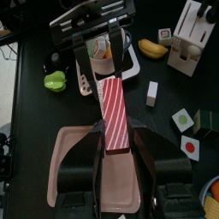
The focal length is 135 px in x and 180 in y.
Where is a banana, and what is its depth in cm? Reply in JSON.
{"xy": [154, 47], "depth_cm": 43.2}
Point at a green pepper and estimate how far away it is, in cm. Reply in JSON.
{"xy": [56, 81], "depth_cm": 44.0}
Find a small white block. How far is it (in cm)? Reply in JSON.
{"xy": [152, 92], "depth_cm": 35.7}
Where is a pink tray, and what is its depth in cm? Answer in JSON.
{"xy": [117, 181], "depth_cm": 30.7}
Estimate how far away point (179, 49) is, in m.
0.365
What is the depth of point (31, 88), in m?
0.491
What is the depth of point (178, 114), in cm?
33.7
